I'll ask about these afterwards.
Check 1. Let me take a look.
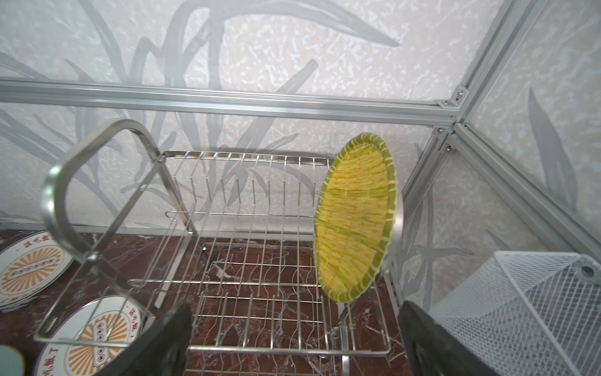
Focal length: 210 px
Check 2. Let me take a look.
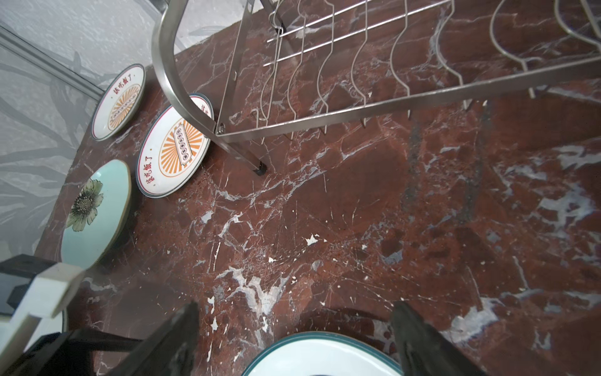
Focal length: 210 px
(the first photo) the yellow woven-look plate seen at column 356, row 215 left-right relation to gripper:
Right.
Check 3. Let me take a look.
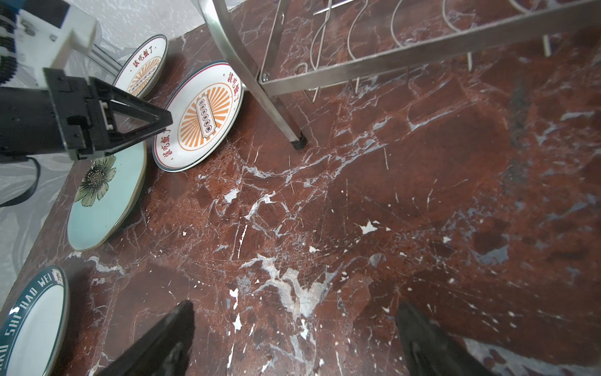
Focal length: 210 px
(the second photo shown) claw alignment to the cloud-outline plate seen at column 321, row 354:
Right: 2 cm and down: 10 cm.
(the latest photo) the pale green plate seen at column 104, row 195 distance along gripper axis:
27 cm.
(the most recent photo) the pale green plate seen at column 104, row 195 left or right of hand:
Left.
